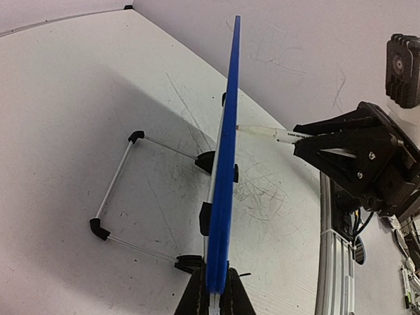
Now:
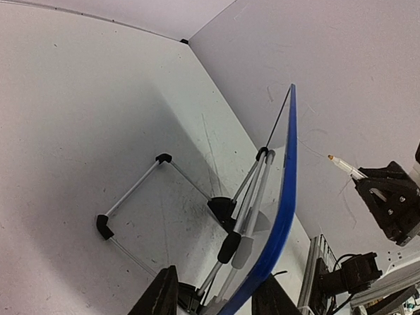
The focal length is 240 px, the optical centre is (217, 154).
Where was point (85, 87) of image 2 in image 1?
[37, 103]
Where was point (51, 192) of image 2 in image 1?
[40, 218]
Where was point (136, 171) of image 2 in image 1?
[113, 160]
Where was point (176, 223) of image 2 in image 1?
[168, 195]
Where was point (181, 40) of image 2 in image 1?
[124, 8]
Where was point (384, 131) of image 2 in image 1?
[361, 32]
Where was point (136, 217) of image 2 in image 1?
[127, 206]
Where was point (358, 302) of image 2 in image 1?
hidden
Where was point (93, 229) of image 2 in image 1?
[90, 235]
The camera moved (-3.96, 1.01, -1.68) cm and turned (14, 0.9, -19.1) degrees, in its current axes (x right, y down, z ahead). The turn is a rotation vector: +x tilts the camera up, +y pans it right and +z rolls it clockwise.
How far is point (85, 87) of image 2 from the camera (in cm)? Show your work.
Same point in image 1: (37, 103)
Lens distortion: too large to triangulate
Depth by eye ~ 28.8 cm
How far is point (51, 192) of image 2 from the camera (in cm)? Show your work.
Same point in image 1: (40, 218)
Lens distortion: too large to triangulate
Depth by eye ~ 19.0 cm
